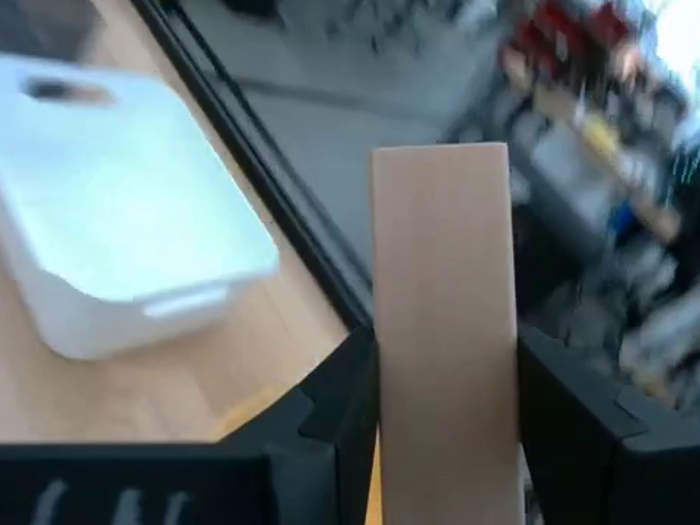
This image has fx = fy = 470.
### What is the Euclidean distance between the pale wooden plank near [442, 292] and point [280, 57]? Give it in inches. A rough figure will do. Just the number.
111

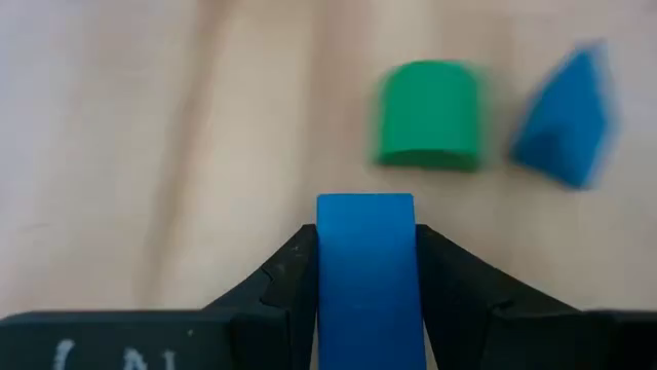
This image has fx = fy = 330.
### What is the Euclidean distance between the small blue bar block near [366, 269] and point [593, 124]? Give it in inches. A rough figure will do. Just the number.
3

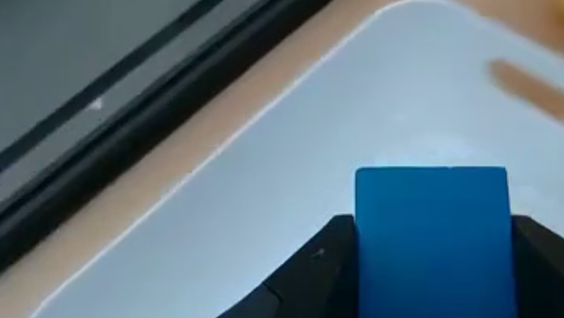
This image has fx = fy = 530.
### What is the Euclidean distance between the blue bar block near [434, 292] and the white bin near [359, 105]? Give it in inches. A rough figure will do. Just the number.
5

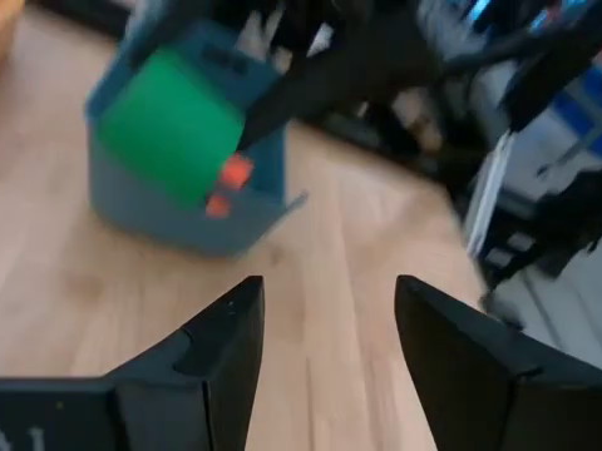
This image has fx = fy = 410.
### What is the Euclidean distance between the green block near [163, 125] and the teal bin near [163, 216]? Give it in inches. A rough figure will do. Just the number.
6

